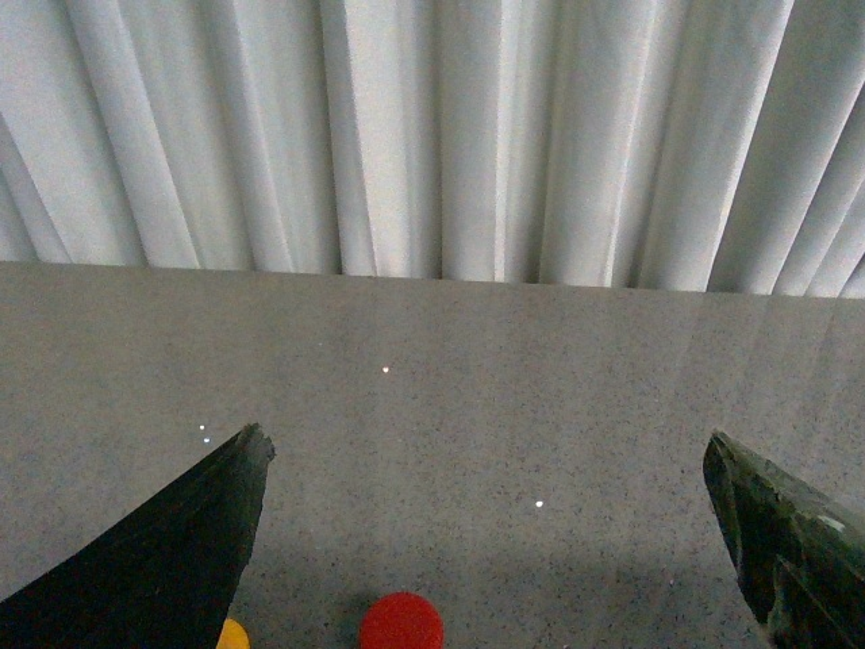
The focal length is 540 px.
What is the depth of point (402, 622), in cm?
24.0
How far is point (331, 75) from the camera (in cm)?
56.4
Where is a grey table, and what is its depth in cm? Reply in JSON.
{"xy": [434, 350], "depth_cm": 57.5}
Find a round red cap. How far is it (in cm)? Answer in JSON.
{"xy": [403, 622], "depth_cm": 24.0}
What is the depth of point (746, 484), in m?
0.085
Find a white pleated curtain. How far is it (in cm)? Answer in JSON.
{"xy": [434, 135], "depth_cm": 62.2}
